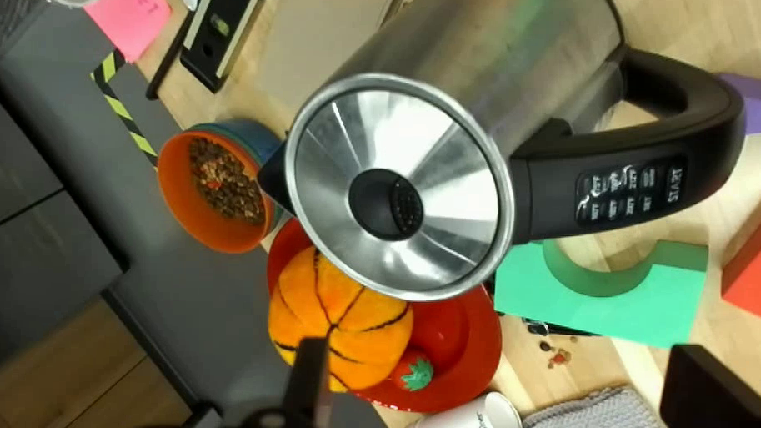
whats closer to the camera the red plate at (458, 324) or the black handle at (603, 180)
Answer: The black handle
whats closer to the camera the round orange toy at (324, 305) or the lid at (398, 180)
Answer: The lid
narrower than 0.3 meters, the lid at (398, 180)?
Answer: Yes
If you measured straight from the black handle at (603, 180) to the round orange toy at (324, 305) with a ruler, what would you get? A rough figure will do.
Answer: Approx. 32 centimeters
